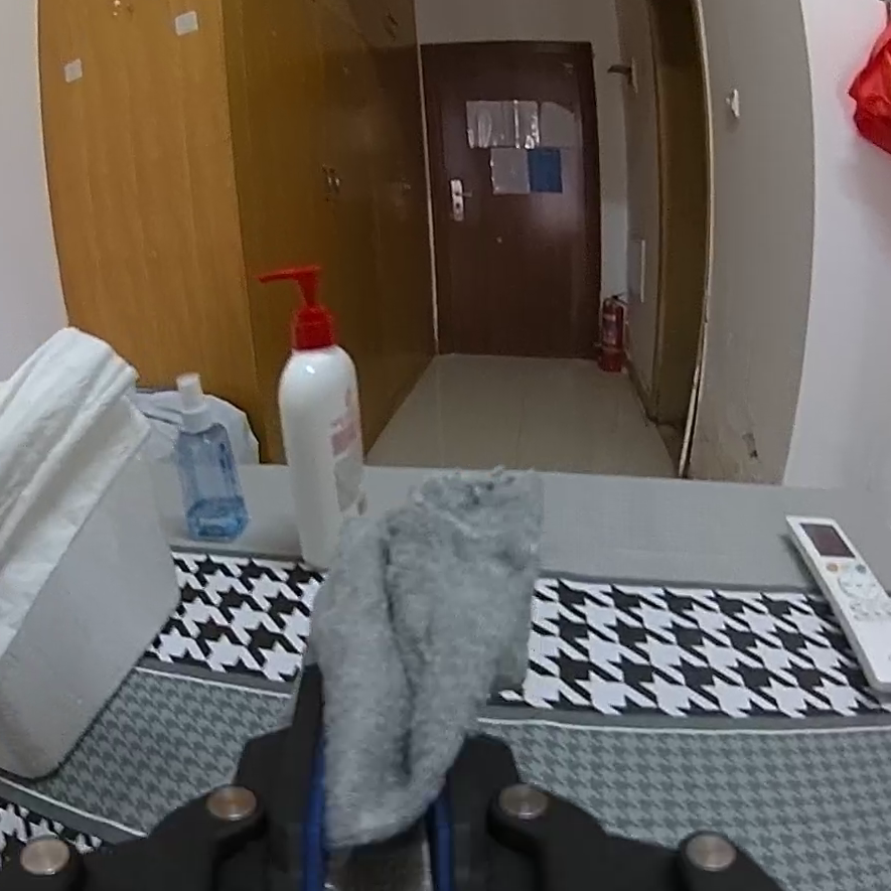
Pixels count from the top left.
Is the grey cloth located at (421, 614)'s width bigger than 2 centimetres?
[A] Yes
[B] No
[A] Yes
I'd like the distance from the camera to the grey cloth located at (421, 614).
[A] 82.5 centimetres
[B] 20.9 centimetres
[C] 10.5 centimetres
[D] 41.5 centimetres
[C] 10.5 centimetres
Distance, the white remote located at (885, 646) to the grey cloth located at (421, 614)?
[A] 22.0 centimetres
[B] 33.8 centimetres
[B] 33.8 centimetres
